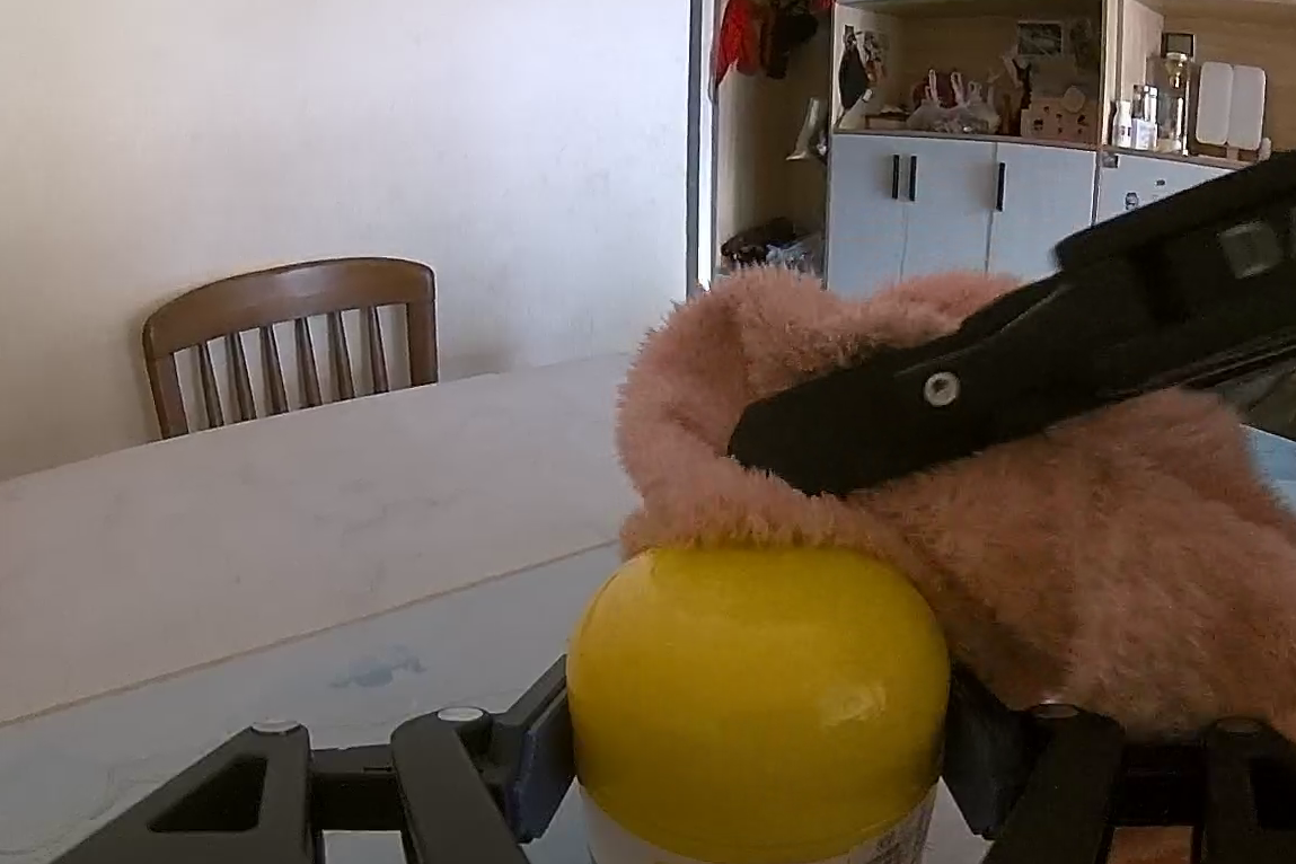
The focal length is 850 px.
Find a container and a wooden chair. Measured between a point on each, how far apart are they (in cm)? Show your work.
Container: pixel (756, 735), depth ≈ 9.6 cm
Wooden chair: pixel (299, 346), depth ≈ 106.4 cm
Offset across the image ≈ 68.5 cm
Depth offset = 106.4 − 9.6 = 96.8 cm
Total distance = √(offset across the image² + depth offset²) = √(68.5² + 96.8²) = 118.6 cm
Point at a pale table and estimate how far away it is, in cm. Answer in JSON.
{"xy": [203, 532], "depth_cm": 36.0}
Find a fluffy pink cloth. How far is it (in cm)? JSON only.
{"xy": [1083, 510], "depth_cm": 11.0}
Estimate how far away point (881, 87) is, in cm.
268.4
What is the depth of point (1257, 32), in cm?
179.5
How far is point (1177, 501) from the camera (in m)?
0.106
